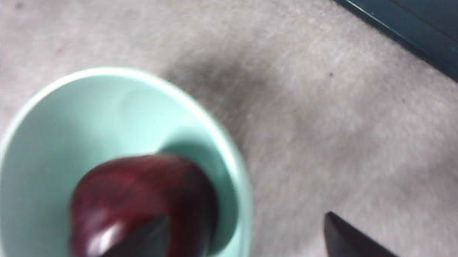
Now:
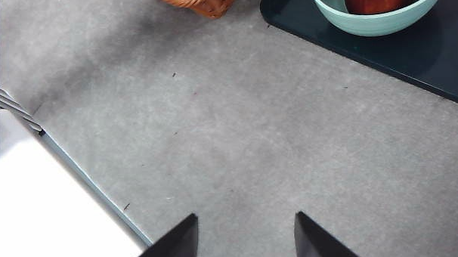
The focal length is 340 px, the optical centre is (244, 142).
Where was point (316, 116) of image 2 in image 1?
[272, 130]
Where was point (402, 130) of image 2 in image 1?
[425, 179]
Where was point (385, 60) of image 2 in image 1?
[416, 25]
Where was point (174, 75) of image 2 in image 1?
[19, 8]
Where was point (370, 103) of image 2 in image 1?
[374, 115]
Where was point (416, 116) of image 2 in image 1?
[457, 156]
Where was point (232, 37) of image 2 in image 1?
out of view
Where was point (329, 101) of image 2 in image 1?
[296, 102]
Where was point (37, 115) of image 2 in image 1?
out of view
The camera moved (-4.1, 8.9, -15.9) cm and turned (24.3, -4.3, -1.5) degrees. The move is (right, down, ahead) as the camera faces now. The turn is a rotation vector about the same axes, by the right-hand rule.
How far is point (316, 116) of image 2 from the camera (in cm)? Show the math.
In image 1: (272, 130)
Lens distortion: small
Without the rotation = (272, 130) rotated by (-24.3, 4.3, 1.5) degrees = (300, 283)
Disparity in y = 283 - 116 = 167 px
Pixels from centre = 283 - 142 = 141 px
Depth = (focal length * move down - pixels from centre * move ahead) / disparity = (340 * 8.9 - 141 * (-15.9)) / 167 = (3026 - (-2241.9)) / 167 = 5267.9 / 167 = 31.5 cm
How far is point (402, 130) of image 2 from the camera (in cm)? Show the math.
In image 1: (425, 179)
Lens distortion: small
Without the rotation = (425, 179) rotated by (-24.3, 4.3, 1.5) degrees = (489, 355)
Disparity in y = 355 - 130 = 225 px
Pixels from centre = 355 - 142 = 213 px
Depth = (focal length * move down - pixels from centre * move ahead) / disparity = (340 * 8.9 - 213 * (-15.9)) / 225 = (3026 - (-3386.7)) / 225 = 6412.7 / 225 = 28.5 cm
